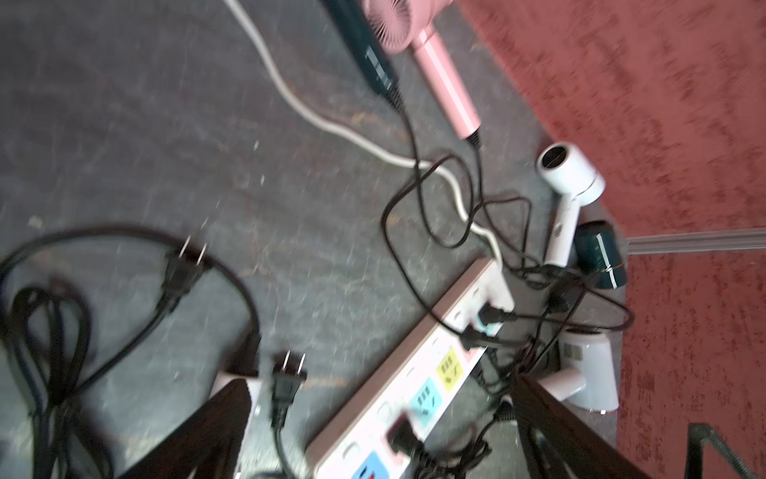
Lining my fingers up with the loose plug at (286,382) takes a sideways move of 7.7 cm left.
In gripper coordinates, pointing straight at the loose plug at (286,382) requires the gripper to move down.
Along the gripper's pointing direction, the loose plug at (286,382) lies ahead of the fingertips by 8.4 cm.
